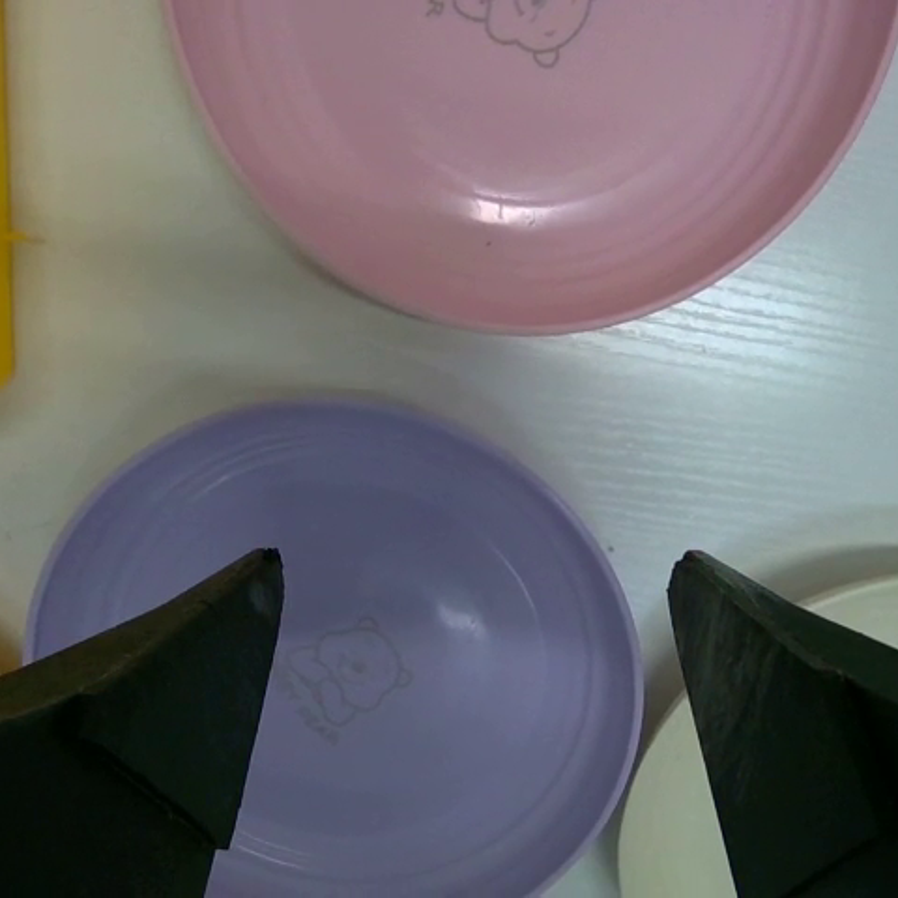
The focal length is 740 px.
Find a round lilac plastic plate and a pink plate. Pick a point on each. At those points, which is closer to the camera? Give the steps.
Round lilac plastic plate: at (448, 743), depth ≈ 26.4 cm
Pink plate: at (522, 167), depth ≈ 22.3 cm
Comparison: 22.3 < 26.4
Closer: pink plate
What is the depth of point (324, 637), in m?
0.253
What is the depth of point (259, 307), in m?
0.233
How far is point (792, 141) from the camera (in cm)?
21.4
